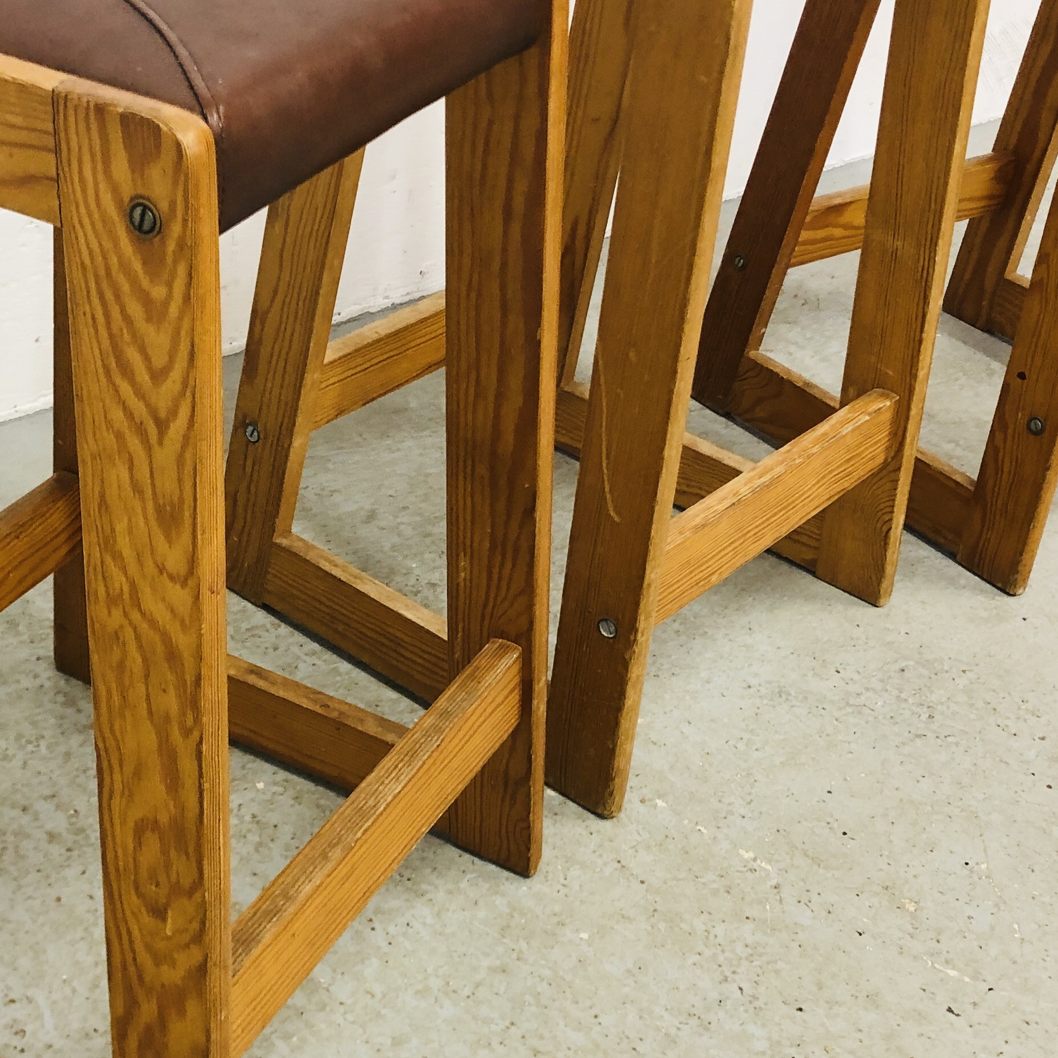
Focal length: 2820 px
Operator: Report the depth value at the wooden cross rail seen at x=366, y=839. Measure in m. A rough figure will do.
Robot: Its depth is about 1.5 m.
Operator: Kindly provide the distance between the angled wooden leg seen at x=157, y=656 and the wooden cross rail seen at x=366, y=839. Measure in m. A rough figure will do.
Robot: Estimated: 0.3 m.
